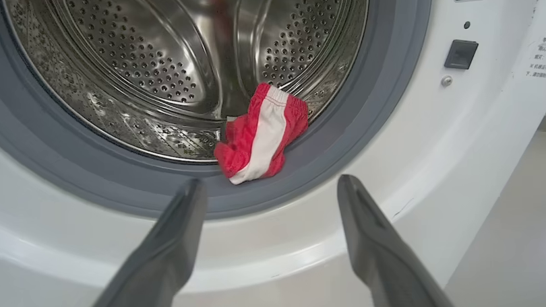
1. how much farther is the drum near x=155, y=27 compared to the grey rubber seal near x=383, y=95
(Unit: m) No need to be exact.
0.29 m
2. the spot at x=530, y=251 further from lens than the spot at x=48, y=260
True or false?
True
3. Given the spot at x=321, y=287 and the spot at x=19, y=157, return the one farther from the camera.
The spot at x=321, y=287
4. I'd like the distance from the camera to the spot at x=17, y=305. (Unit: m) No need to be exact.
0.30 m
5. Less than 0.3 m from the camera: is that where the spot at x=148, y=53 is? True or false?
False
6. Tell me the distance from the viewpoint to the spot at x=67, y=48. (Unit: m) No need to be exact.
0.52 m
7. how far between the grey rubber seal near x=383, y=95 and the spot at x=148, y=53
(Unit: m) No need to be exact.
0.45 m
